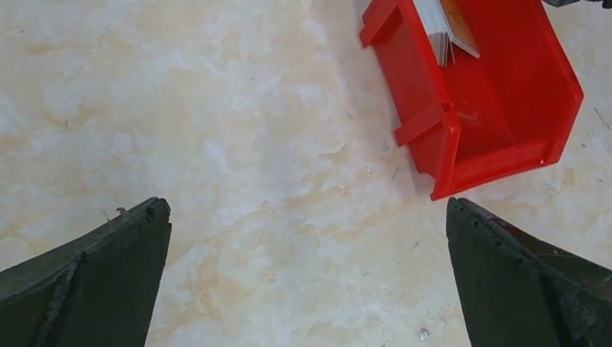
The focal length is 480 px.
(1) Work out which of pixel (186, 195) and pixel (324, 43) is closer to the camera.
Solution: pixel (186, 195)
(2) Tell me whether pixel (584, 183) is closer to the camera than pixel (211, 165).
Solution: nope
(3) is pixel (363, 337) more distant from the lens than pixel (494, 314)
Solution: yep
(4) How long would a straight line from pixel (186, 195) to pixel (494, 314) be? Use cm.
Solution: 26.2cm
